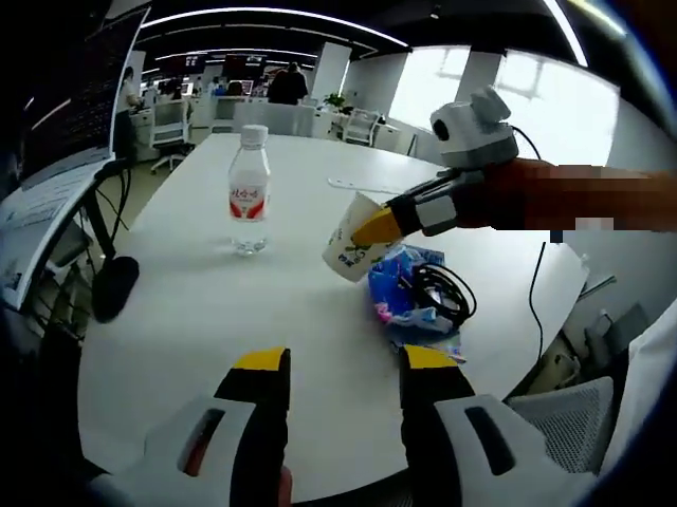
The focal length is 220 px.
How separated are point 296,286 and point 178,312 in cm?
15.5

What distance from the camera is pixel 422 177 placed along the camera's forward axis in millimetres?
878

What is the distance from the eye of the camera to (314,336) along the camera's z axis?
0.229m

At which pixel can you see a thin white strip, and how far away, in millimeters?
(354, 186), 593 millimeters

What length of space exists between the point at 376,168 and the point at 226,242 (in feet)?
2.097

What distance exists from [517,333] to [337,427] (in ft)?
1.125

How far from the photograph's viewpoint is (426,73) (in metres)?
2.868

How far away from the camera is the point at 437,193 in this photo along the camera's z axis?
162mm

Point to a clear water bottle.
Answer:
[250, 190]

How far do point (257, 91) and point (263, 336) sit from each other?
3.701m

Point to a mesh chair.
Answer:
[572,425]

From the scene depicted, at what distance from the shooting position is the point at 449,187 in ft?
0.530

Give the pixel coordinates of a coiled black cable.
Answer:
(443, 295)

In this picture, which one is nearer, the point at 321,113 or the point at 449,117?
the point at 449,117

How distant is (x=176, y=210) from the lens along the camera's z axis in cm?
33.0

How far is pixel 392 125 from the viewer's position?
12.326ft

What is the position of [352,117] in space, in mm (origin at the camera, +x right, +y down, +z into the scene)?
(110, -2024, 2936)

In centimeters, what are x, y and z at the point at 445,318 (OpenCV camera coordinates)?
(12.4, 8.2, 24.9)

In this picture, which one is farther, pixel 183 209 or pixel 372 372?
pixel 183 209

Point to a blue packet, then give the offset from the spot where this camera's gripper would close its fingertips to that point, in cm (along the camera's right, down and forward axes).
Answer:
[400, 300], offset (7.3, 1.1, 15.1)

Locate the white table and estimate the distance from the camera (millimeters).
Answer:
(190, 317), 199 millimeters

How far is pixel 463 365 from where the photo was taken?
23.1cm

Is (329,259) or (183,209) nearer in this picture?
(329,259)
